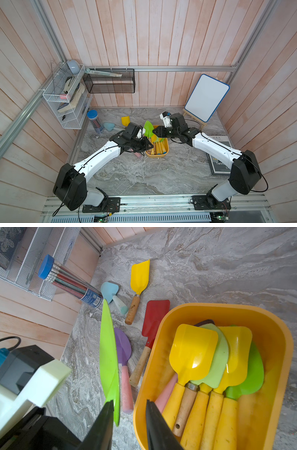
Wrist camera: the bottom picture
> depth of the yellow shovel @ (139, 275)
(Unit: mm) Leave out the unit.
377
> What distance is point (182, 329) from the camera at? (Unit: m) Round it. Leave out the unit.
0.23
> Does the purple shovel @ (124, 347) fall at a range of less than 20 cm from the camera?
No.
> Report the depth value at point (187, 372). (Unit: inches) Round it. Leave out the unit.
9
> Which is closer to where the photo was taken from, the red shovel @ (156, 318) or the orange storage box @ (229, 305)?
orange storage box
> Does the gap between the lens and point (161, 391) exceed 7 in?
Yes.
